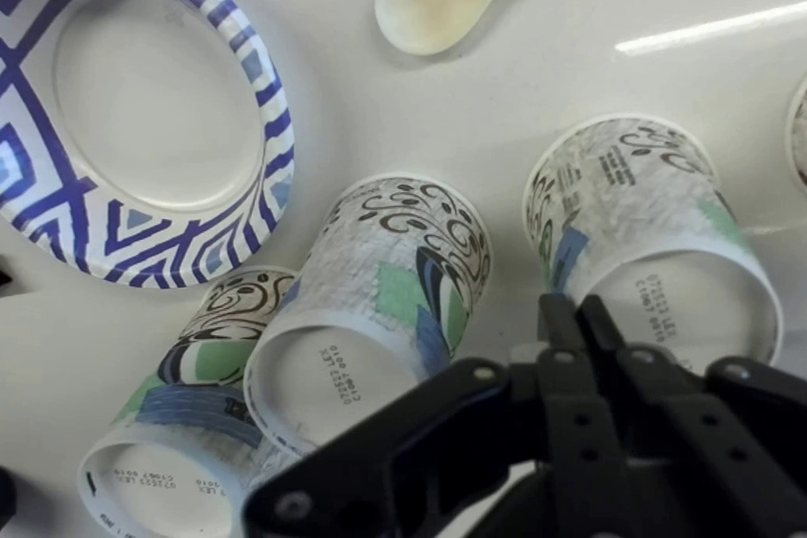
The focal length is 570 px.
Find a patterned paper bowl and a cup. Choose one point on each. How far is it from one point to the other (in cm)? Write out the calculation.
Patterned paper bowl: pixel (133, 134), depth ≈ 27.3 cm
Cup: pixel (364, 333), depth ≈ 17.7 cm
Offset across the image ≈ 15.3 cm
Depth offset = 27.3 − 17.7 = 9.6 cm
Straight-line distance = √(offset across the image² + depth offset²) = √(15.3² + 9.6²) = 18.1 cm
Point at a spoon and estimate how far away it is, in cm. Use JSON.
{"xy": [431, 8], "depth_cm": 23.1}
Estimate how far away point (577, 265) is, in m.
0.18
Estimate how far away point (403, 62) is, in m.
0.25
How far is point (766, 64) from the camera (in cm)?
23.5
